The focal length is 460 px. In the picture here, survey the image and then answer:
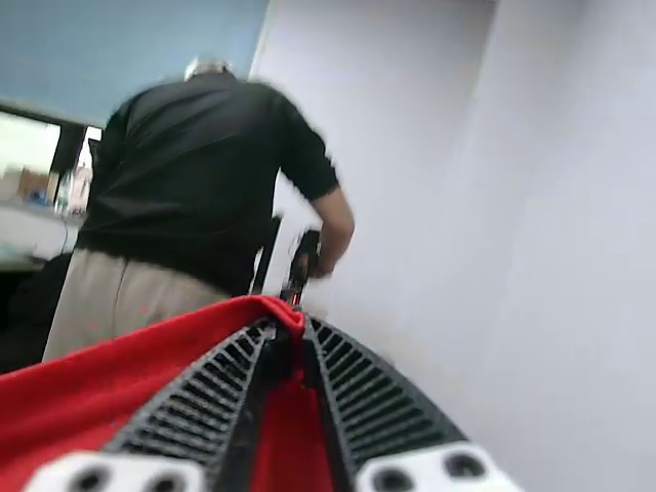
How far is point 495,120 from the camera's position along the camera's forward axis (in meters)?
1.96

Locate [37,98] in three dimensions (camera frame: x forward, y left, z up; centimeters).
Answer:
(225.0, 137.0, 68.2)

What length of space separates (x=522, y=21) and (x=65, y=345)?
6.812 feet

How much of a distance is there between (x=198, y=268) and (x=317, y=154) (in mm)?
352

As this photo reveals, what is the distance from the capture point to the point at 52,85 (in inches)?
88.78

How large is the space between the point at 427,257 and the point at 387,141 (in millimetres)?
576

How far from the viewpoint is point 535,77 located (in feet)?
5.89

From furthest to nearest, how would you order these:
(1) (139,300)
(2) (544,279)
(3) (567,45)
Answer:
(3) (567,45) → (2) (544,279) → (1) (139,300)

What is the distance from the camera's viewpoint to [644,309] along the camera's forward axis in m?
1.06

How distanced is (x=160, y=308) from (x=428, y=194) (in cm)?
169.5

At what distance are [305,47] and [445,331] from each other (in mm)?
1444

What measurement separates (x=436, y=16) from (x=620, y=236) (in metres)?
1.50

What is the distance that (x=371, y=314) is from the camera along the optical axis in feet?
7.05

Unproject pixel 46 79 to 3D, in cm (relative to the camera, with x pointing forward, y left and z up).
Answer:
(225.7, 132.9, 77.8)

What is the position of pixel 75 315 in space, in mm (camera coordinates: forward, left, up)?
(712, 375, -114)

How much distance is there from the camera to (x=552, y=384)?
4.090 feet

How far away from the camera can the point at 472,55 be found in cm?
222.6

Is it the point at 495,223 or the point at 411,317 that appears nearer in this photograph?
the point at 495,223

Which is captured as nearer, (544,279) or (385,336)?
(544,279)

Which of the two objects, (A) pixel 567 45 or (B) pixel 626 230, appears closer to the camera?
(B) pixel 626 230

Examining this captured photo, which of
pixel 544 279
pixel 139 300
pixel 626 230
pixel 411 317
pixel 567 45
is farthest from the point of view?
pixel 411 317

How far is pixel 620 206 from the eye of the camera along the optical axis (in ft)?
4.01

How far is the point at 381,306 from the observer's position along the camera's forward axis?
2.15m
